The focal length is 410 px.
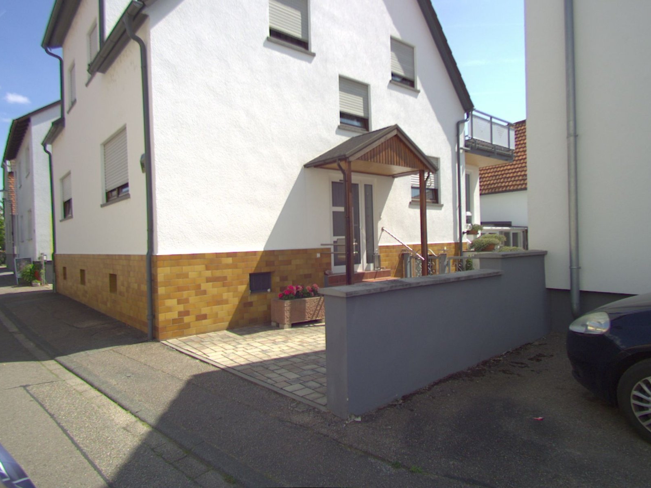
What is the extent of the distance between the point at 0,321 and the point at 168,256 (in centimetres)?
545

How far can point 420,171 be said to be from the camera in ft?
30.1

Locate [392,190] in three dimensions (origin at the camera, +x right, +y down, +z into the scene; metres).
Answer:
(1.63, -1.24, 9.84)

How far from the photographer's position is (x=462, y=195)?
11806 mm

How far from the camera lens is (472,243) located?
1317 cm

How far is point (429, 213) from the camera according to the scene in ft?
35.5

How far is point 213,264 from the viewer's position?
669cm

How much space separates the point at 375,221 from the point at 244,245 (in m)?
3.58

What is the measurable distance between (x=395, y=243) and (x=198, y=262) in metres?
5.06

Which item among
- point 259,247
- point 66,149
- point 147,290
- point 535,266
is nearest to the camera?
point 535,266

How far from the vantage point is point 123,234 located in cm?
750

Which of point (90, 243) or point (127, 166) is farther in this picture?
point (90, 243)

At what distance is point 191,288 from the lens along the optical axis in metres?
6.46

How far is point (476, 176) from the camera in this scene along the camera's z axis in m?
14.8

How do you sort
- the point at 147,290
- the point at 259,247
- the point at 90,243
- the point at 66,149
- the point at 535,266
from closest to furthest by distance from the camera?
the point at 535,266
the point at 147,290
the point at 259,247
the point at 90,243
the point at 66,149

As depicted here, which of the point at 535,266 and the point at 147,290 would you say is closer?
the point at 535,266

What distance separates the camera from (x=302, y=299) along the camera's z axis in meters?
7.23

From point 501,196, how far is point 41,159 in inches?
880

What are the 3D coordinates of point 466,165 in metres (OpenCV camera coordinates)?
(4.15, -2.25, 12.15)

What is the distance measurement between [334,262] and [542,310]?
420 centimetres

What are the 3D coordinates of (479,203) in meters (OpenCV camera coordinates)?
(5.59, -1.43, 14.91)

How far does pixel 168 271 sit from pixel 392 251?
5.43 meters
